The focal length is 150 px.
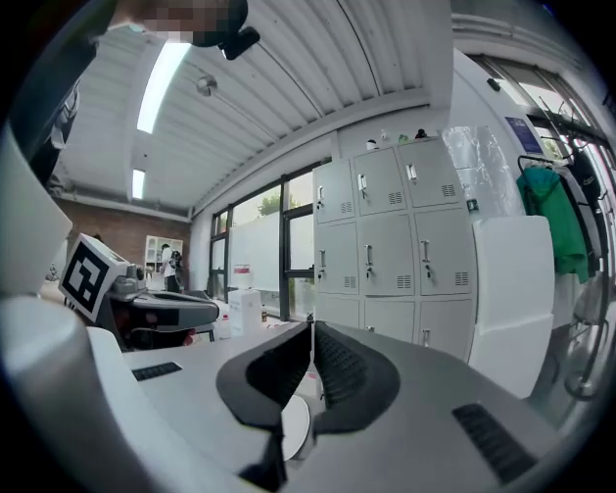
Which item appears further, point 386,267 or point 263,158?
point 263,158

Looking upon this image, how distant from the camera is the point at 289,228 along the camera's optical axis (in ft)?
7.223

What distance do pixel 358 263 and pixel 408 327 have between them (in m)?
0.452

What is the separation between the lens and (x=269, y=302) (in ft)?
7.711

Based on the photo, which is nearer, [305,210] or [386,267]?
[386,267]

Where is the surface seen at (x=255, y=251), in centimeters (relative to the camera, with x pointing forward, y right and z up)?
(265.3, -97.3, -8.9)

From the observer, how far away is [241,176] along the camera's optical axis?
8.163 feet

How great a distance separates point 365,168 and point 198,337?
3.153m

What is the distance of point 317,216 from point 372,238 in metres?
0.408

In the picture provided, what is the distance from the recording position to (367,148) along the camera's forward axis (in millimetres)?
901

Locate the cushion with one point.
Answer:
[293, 423]

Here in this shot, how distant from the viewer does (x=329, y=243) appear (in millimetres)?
947

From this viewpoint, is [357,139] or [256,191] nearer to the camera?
[357,139]

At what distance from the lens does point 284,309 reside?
2.045 m

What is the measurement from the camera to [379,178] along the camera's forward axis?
0.810 meters

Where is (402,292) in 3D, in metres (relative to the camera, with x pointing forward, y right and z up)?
(0.676, 0.495, -0.240)

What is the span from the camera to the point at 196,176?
256.4cm

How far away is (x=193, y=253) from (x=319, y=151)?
428.7 centimetres
